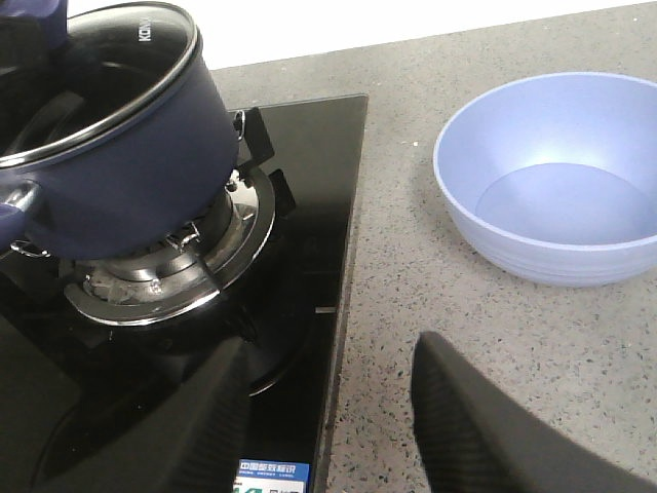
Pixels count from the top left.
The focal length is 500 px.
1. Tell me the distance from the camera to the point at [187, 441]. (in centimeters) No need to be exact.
Estimated at 7 cm.
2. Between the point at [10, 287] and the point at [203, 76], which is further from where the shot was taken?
The point at [10, 287] is further.
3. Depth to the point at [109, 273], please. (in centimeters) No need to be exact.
The point at [109, 273] sits about 38 cm away.
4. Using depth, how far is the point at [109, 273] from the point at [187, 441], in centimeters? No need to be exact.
Somewhere around 34 cm.
